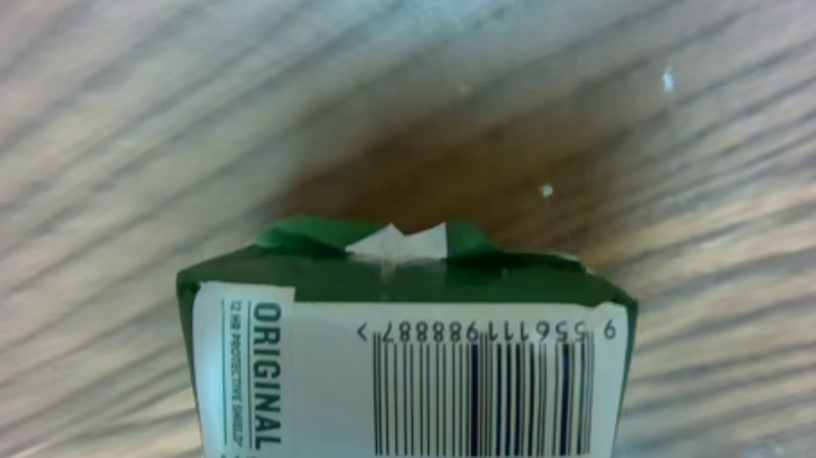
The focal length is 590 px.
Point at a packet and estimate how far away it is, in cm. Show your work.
Location: (408, 358)
Edge pixels: (200, 417), (617, 417)
Span in pixels = 617 − 200 = 417 px
Physical span ≈ 4.9 cm
Depth = focal length × physical span / span in pixels = 590 × 4.9 / 417 = 6.9 cm
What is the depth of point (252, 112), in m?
0.107
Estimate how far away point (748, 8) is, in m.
0.096
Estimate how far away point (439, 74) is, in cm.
10.3
